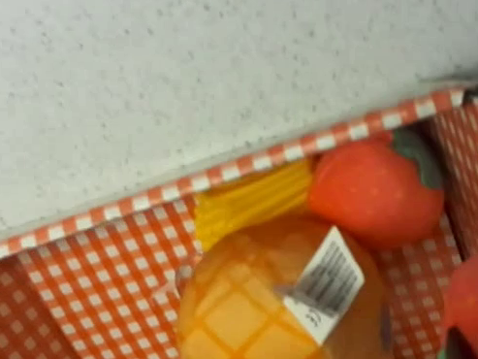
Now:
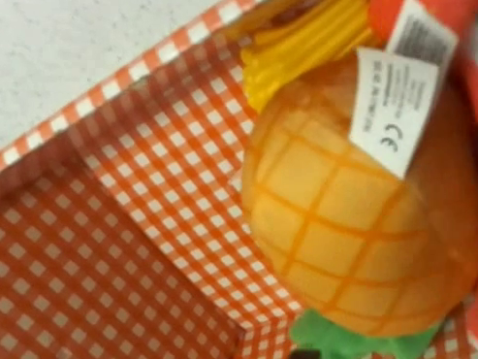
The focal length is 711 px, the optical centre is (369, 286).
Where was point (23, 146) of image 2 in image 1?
out of view
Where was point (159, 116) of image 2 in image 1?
[100, 231]
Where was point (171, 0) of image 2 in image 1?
[131, 137]
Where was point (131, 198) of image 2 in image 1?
[55, 296]
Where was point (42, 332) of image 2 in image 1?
out of view
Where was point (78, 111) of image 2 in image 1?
[48, 234]
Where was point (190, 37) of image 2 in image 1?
[163, 195]
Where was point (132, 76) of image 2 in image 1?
[105, 215]
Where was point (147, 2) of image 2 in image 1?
[110, 135]
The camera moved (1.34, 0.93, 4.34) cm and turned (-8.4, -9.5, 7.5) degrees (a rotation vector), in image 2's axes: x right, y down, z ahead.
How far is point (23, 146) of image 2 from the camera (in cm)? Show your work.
Same point in image 1: out of view, so can't triangulate
Estimated depth ≈ 21.5 cm
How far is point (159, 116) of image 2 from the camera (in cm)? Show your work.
Same point in image 1: (100, 231)
Lens distortion: small
Corrected for the turn = (100, 231) rotated by (8.4, 9.5, -7.5) degrees = (213, 157)
Parallax in x = 213 − 159 = 54 px
Pixels from centre = 213 − 369 = -156 px
Depth = (focal length × move right − pixels from centre × move ahead) / parallax = (711 × 1.34 − (-156) × 4.34) / 54 = (952.74 − (-677.04)) / 54 = 1629.78 / 54 = 30.2 cm
